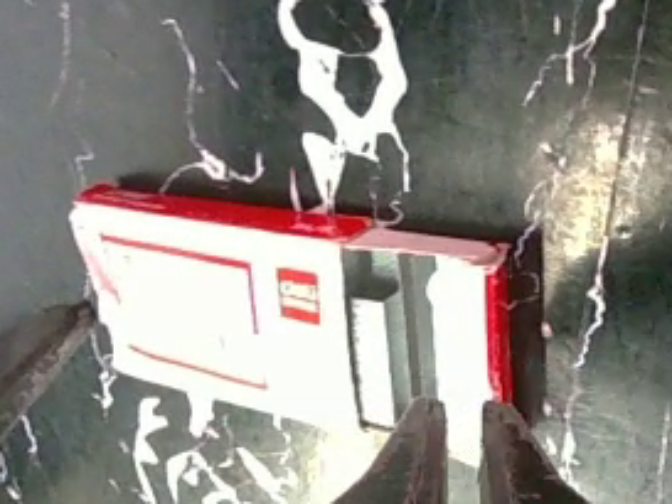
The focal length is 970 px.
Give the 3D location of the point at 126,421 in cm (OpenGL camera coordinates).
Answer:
(-5.0, -4.2, -24.2)

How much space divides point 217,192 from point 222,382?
1.47 inches

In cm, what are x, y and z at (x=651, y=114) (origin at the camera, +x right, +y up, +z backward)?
(4.5, 2.0, -13.5)

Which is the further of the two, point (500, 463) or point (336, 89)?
point (336, 89)

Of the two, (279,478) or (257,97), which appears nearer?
(257,97)

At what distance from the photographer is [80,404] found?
0.25m

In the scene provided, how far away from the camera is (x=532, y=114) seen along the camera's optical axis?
146mm

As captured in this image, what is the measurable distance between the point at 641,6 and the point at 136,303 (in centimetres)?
11.8

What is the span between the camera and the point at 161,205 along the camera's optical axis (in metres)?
0.20

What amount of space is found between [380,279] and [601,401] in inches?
1.68

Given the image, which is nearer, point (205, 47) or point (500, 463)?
point (500, 463)

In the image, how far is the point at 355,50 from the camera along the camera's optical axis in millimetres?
163

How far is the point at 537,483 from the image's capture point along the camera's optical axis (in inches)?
4.14

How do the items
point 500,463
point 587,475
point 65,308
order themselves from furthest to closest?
point 65,308 → point 587,475 → point 500,463

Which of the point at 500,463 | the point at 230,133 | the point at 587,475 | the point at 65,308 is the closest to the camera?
the point at 500,463

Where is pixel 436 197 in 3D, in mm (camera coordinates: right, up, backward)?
(17, 9, -163)

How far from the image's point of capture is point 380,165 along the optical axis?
0.550 feet

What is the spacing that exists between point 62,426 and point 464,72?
0.16m

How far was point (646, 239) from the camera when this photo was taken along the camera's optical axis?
0.14m

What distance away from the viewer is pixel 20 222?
0.24 m

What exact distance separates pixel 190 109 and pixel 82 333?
0.180 feet

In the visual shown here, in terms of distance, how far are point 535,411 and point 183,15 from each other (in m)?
0.10

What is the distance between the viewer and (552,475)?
10.6 centimetres
